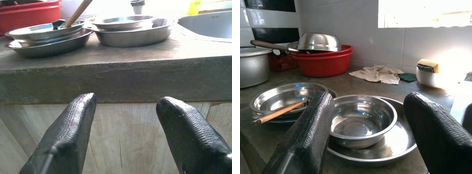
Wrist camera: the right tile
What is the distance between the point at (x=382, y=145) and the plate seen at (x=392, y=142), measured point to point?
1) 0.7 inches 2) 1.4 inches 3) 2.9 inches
1
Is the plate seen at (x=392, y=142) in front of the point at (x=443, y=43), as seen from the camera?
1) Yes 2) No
1
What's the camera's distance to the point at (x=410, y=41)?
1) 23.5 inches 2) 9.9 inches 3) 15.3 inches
1
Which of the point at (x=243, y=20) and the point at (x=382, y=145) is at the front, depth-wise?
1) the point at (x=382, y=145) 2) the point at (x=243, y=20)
1
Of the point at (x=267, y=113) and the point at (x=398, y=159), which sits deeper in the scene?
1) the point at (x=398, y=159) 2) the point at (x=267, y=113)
2
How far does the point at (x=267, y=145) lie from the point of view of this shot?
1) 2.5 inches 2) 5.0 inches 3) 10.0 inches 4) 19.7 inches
3
